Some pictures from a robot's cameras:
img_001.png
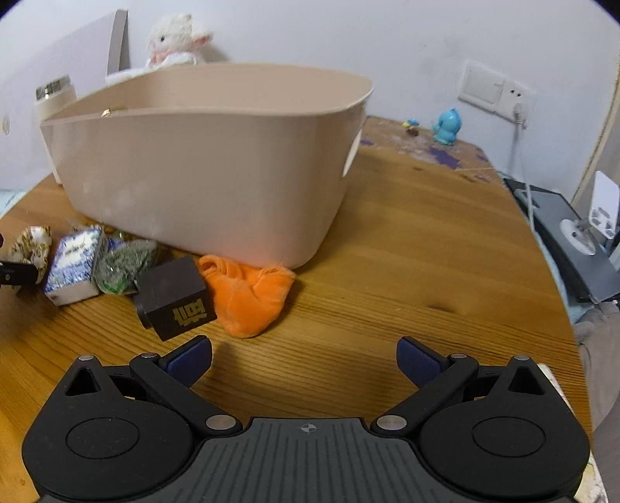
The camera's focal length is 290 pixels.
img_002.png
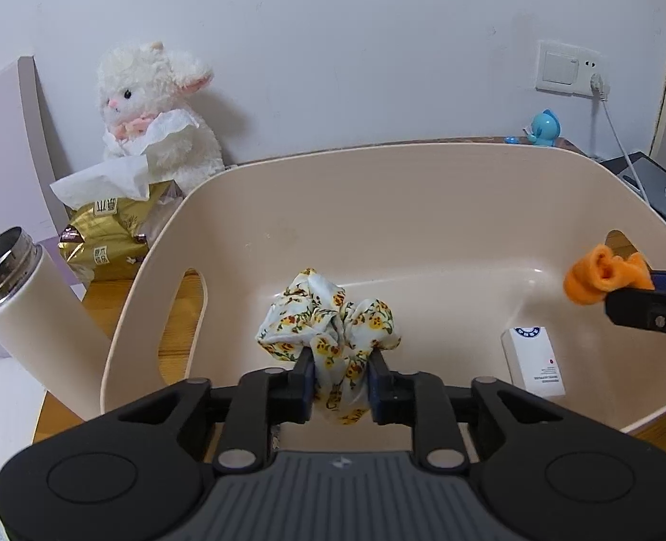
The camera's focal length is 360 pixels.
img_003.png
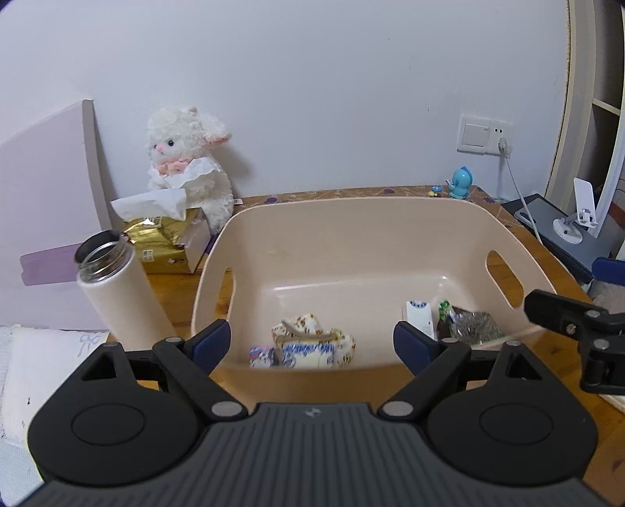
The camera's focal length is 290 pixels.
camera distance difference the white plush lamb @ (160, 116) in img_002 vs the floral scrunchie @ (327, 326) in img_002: 19.9 cm.
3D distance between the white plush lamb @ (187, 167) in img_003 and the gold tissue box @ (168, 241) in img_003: 12.2 cm.
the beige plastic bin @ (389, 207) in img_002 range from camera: 25.3 cm.
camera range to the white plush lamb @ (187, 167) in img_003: 41.8 cm.
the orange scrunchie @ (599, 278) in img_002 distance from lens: 12.8 cm.
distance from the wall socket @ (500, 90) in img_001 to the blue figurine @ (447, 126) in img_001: 17.0 cm.
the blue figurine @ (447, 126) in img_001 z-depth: 42.8 cm.
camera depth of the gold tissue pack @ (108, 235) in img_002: 31.9 cm.
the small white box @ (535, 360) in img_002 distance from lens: 20.5 cm.
